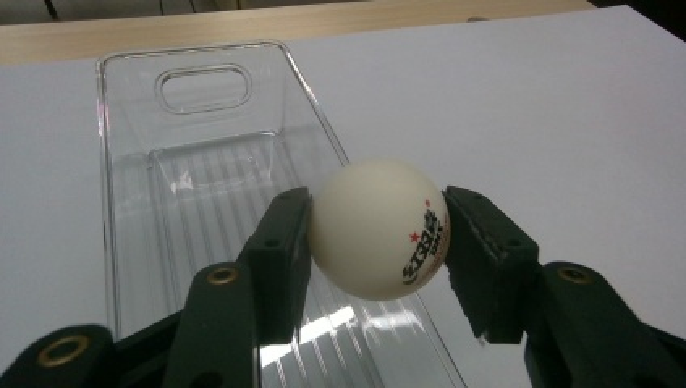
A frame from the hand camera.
The white ping-pong ball near (377,228) is at a depth of 7.1 cm.
The bin near (201,146) is at a depth of 24.9 cm.
Pixel (131,206) is at a depth of 21.6 cm.
Pixel (34,122) is at a depth of 24.4 cm.
Pixel (44,212) is at a depth of 20.7 cm.
